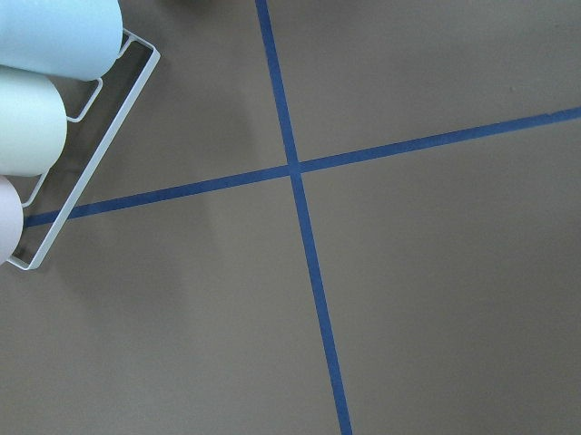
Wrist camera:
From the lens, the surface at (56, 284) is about 382 millimetres away.
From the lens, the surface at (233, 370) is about 380 millimetres away.
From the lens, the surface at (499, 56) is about 381 millimetres away.
